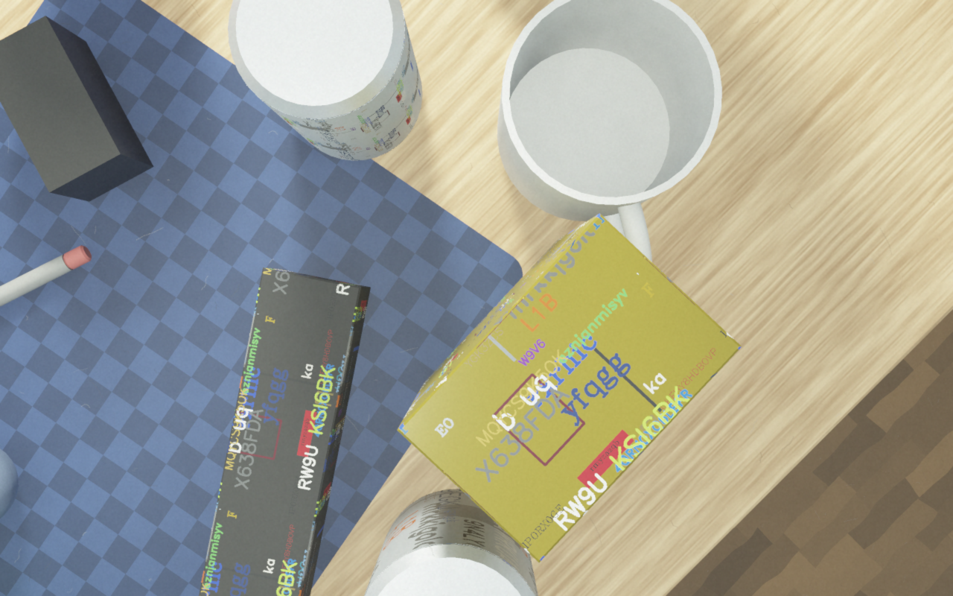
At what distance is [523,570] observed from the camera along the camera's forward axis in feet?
1.245

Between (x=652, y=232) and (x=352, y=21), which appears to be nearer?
(x=352, y=21)

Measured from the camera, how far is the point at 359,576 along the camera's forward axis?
1.547ft

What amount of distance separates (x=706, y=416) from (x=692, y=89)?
0.162m

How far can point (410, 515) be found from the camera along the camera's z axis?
43.6 centimetres

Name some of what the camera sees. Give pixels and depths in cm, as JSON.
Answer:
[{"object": "block", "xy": [67, 112], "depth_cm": 42.5}, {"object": "mug", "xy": [607, 108], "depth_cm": 46.5}]

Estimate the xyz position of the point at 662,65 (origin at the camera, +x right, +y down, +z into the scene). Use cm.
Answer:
(8.6, -10.8, 43.7)

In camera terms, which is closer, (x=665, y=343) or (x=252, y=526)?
(x=665, y=343)

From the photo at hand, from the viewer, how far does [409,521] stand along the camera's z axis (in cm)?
42.4

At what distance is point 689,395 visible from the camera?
1.002ft

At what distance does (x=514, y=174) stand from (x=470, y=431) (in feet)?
0.548

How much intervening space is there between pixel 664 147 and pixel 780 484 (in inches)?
34.82

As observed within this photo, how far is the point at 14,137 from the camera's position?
0.469 m

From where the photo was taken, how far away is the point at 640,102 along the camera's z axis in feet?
1.527

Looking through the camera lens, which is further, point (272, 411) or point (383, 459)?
point (383, 459)

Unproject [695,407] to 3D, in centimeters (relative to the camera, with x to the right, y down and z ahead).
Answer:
(11.0, 5.5, 47.1)

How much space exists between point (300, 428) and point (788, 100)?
0.287m

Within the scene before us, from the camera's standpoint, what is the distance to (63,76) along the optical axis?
425 millimetres
